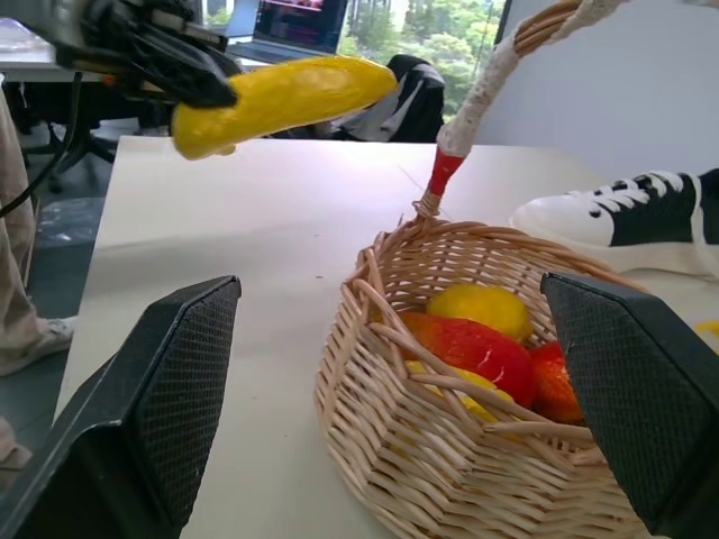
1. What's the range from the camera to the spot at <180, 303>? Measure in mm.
75
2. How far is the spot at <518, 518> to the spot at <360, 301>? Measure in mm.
114
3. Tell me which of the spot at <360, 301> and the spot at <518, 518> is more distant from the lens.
spot at <360, 301>
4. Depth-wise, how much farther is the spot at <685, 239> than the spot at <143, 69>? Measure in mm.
248
